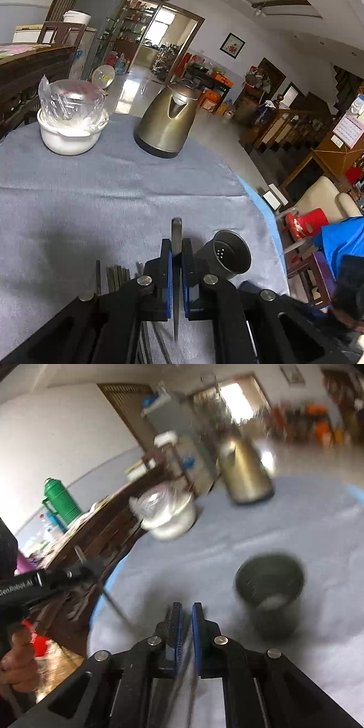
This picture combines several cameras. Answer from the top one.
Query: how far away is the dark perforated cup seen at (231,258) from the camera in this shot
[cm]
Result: 27.8 cm
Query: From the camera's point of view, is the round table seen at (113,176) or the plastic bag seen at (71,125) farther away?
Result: the round table
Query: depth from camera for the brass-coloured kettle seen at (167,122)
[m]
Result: 0.470 m
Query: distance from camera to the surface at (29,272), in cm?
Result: 16.6 cm
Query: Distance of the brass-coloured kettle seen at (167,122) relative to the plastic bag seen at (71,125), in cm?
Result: 24.6 cm
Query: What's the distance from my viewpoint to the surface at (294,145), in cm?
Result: 311.8 cm
